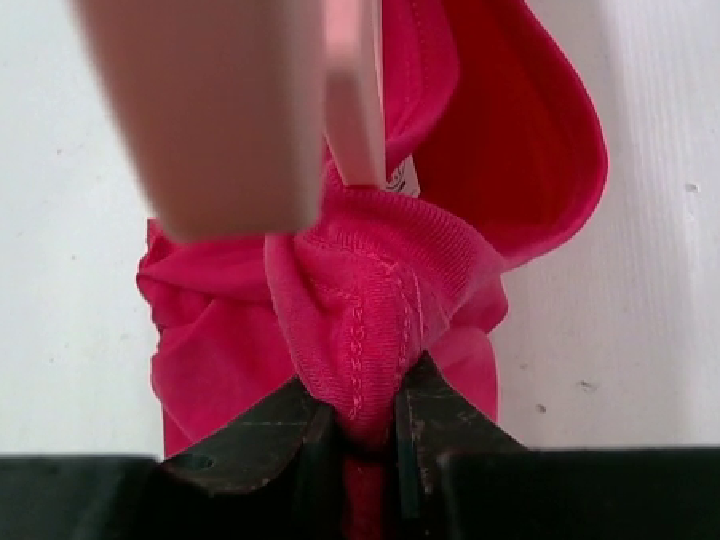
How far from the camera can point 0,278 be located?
1.626 feet

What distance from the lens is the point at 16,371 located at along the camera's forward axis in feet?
1.562

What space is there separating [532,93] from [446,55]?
0.116ft

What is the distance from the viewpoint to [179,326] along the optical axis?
0.362 m

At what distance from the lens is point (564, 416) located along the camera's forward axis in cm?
33.1

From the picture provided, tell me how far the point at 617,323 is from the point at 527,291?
2.00 inches

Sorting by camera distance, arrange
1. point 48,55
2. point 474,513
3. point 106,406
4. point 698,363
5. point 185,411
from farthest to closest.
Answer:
point 48,55, point 106,406, point 185,411, point 698,363, point 474,513

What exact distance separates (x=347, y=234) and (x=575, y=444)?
0.263m

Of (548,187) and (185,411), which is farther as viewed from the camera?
(185,411)

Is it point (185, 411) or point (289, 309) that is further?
point (185, 411)

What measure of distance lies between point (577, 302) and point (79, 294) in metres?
0.348

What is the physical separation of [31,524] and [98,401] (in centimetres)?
45.1

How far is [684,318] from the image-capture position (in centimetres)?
31.6

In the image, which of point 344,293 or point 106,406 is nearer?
point 344,293

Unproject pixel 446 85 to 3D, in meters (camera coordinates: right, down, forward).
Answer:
(0.025, -0.053, 0.180)

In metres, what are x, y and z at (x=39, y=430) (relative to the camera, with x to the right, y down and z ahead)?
(-0.231, 0.116, 0.460)

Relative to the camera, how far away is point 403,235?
0.115 metres

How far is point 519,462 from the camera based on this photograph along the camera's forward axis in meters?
0.033

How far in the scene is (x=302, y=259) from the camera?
119 millimetres

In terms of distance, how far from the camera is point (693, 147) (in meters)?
0.326

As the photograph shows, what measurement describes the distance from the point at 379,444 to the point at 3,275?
0.483 meters

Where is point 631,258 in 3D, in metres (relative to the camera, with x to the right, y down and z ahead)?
(0.147, -0.006, 0.330)

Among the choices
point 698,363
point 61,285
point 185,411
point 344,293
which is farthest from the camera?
point 61,285
